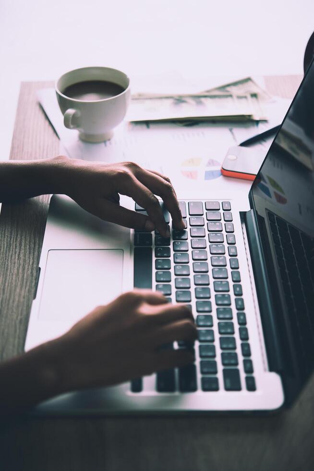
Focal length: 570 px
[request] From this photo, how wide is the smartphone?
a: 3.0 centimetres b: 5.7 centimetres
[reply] b
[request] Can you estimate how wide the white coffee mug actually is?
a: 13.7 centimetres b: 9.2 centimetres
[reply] b
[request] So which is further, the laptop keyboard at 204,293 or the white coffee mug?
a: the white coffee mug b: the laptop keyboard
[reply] a
